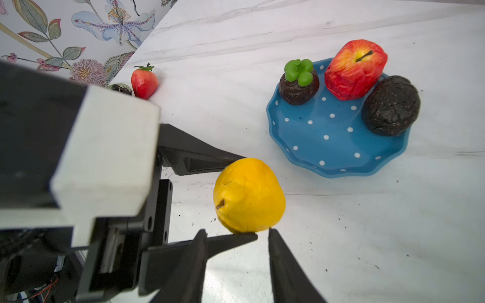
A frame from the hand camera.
Prompt: Which arrow key, left or right, moves a cursor on this image from the lemon toward the red apple?
a: right
b: left
Response: a

Prompt: Suppose a person claims the red apple is closer to the lens than the lemon. Is that person wrong or right?
a: right
b: wrong
Response: b

Prompt: Suppose a light puff of air blows the lemon slightly toward the camera's left. Do the lemon and the red apple end up further apart or closer together?
a: closer together
b: further apart
Response: b

Prompt: If a robot cleared objects in order of distance from the camera, nearest first, would the dark green-topped fruit @ x=298, y=81 be cleared before the lemon?
a: yes
b: no
Response: b

Prompt: Suppose two copies of the blue polka-dot fruit bowl @ x=322, y=136 slid sideways at the same speed in opposite directions. Which way, right or left, is the one that exits the photo last going?
a: left
b: right
Response: a

